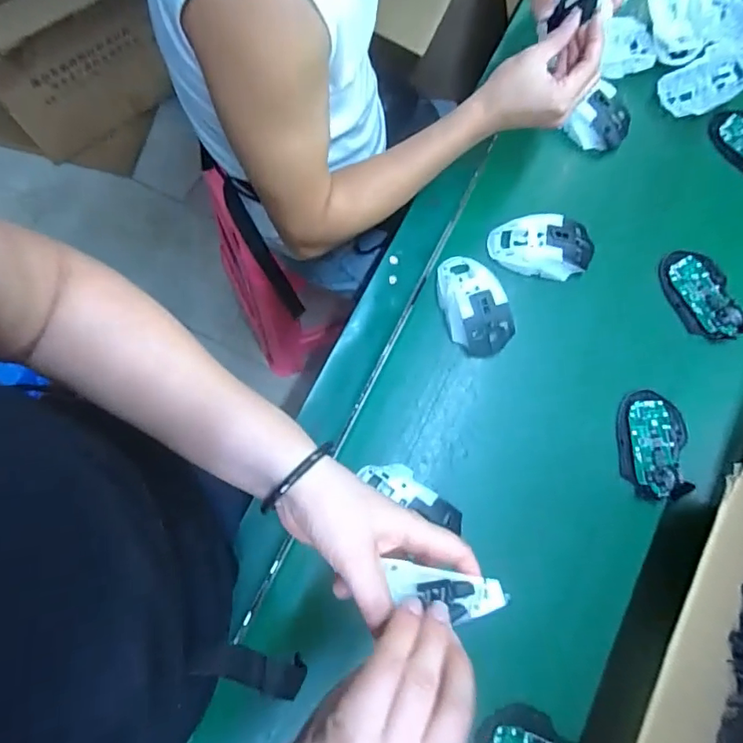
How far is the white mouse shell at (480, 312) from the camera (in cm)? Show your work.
Opposite edges: (458, 256), (491, 356)
Physical size ≈ 11.6 cm
Size in the image = sqrt((491 - 458)^2 + (356 - 256)^2) = 105 px
Focal length ≈ 520 px
Distance from the camera = focal length * physical size / size in the image = 520 * 11.6 / 105 = 57.4 cm
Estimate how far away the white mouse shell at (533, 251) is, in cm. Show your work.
Opposite edges: (487, 236), (594, 253)
Physical size ≈ 12.2 cm
Size in the image = sqrt((594 - 487)^2 + (253 - 236)^2) = 108 px
Distance from the camera = focal length * physical size / size in the image = 520 * 12.2 / 108 = 58.7 cm
